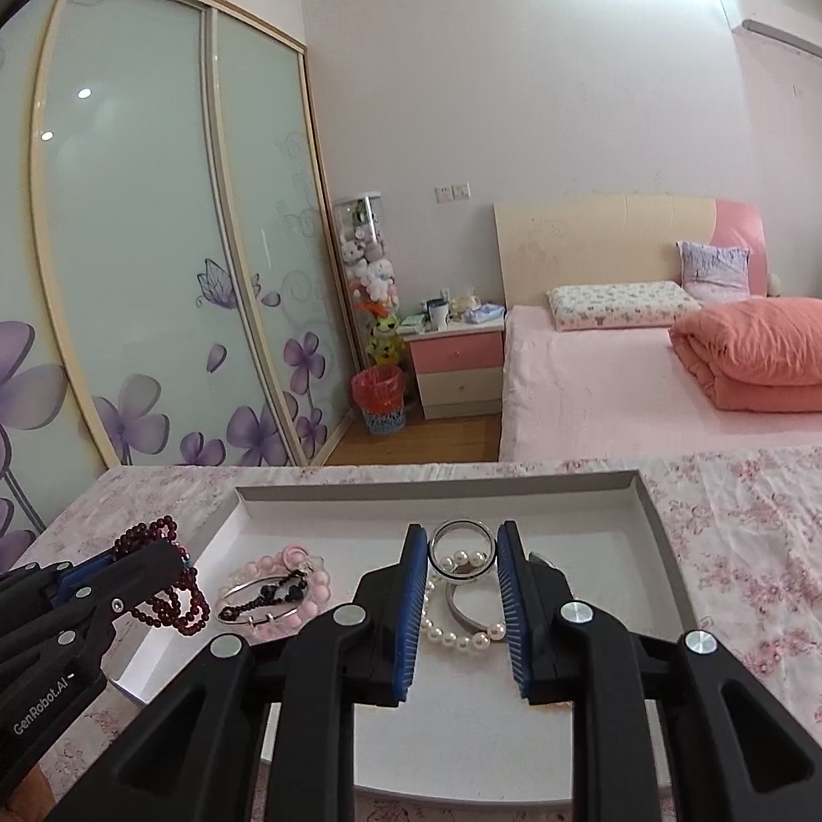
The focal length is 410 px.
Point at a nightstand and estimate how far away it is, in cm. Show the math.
Position in the image: (457, 362)
Endpoints: (453, 323), (463, 415)
Size in the image = sqrt((463 - 453)^2 + (415 - 323)^2) = 93 px
True size ≈ 46.0 cm
Depth = focal length * true size / size in the image = 410 * 46.0 / 93 = 202.8 cm
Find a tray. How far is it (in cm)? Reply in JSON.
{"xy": [465, 741], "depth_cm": 15.4}
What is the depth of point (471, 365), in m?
1.91
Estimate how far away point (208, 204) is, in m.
1.09
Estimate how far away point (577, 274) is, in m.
1.90
